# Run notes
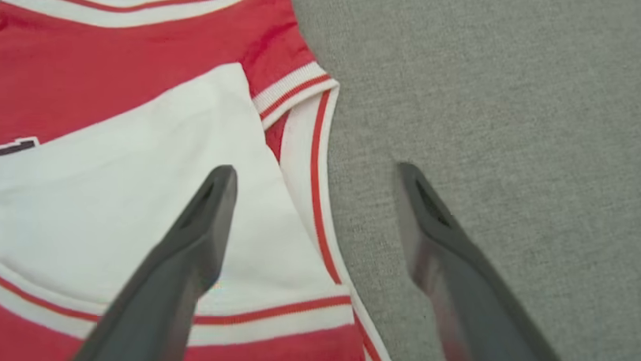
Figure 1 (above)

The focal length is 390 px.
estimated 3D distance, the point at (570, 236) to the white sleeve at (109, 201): 0.206 m.
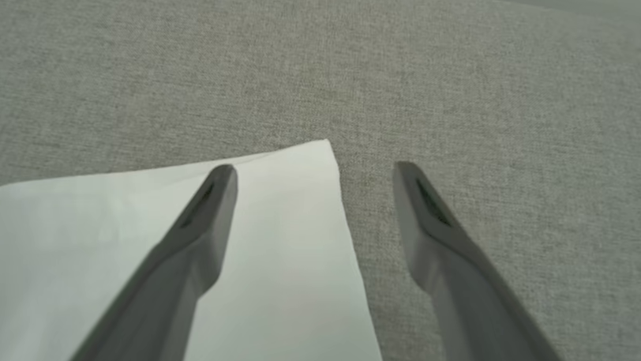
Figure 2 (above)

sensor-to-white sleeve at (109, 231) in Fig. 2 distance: 0.138 m.
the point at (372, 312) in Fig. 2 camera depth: 0.140 m.
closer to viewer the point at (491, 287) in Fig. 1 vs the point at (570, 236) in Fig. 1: The point at (491, 287) in Fig. 1.
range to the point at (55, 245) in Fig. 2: 0.134 m.
